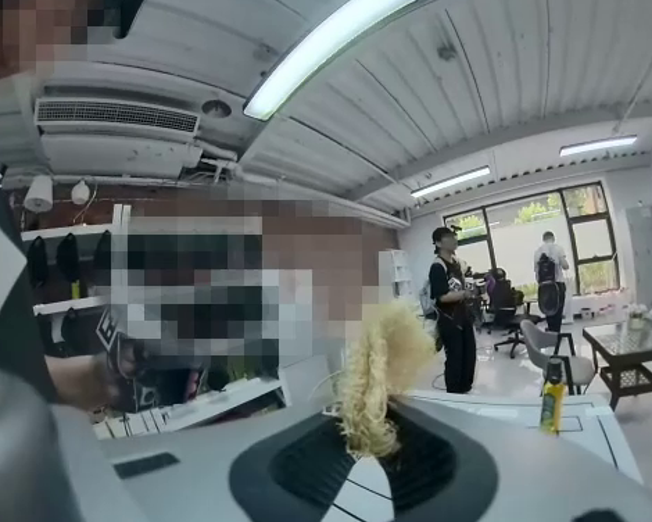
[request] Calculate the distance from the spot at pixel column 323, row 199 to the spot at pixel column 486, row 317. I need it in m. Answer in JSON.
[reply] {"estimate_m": 3.55}
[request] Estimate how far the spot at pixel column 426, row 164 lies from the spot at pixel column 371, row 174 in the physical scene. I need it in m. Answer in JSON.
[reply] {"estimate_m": 0.84}
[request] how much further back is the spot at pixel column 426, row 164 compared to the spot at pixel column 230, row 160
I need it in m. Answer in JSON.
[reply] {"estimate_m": 0.59}
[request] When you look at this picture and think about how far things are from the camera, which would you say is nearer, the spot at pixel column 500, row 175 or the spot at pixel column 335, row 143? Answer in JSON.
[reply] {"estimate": "spot at pixel column 335, row 143"}
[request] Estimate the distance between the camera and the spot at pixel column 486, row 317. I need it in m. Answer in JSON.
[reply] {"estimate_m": 3.12}
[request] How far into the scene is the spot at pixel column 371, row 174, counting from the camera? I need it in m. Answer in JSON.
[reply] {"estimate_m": 3.09}
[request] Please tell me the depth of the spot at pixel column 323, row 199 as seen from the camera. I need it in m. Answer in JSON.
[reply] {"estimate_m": 2.85}
